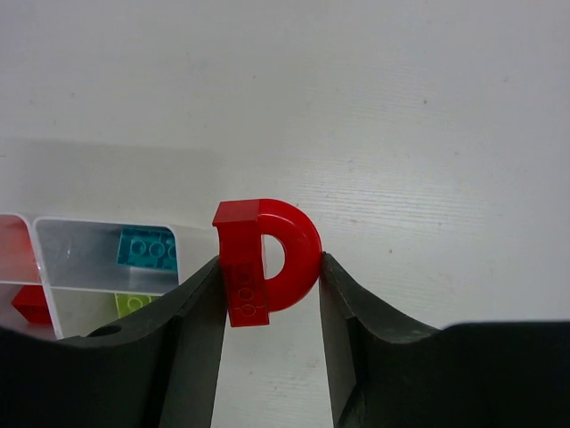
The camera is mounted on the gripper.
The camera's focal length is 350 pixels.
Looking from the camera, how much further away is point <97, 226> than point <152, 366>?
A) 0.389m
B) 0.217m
B)
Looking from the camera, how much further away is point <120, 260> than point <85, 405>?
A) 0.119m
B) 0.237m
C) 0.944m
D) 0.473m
B)
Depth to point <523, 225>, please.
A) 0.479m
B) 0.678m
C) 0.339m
C)
